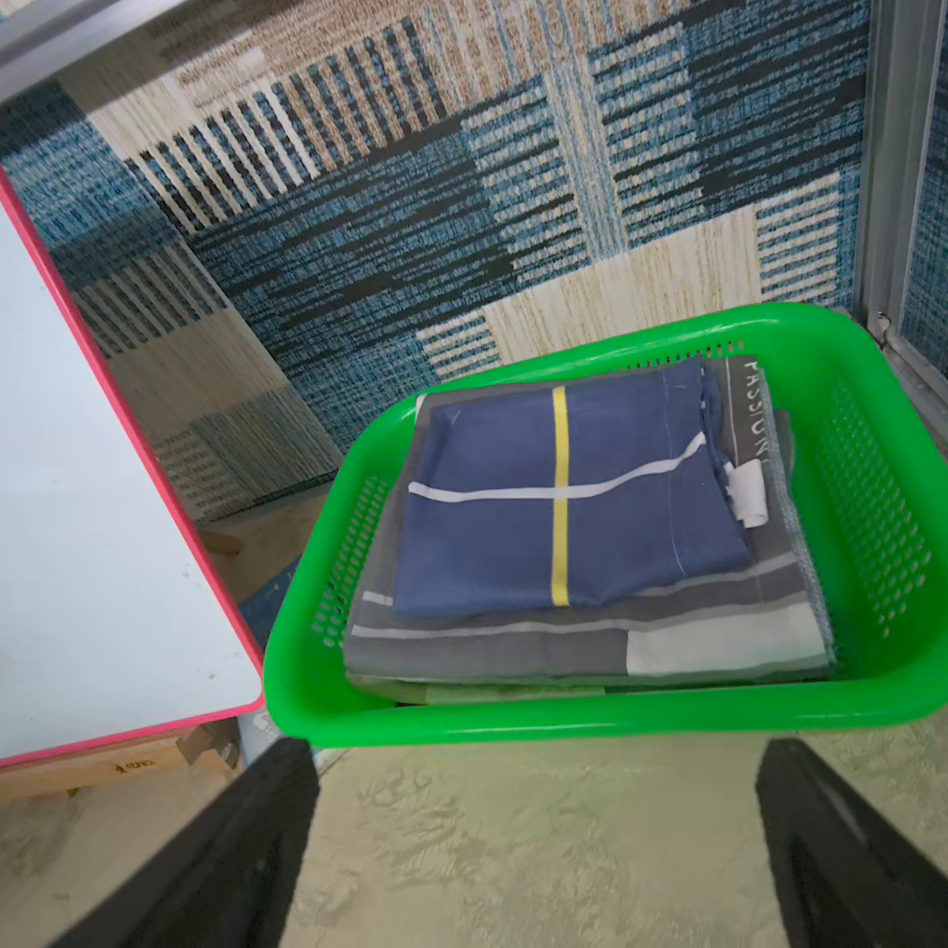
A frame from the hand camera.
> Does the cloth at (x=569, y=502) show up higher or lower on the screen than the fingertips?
higher
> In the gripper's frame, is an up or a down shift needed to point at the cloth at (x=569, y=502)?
down
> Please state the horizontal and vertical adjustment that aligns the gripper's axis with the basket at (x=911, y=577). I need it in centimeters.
18.3 cm to the right and 7.3 cm down
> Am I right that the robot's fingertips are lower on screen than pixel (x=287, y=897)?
no
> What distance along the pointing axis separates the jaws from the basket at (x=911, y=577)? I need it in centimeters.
15.1 cm
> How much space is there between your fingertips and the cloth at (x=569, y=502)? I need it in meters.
0.253 m
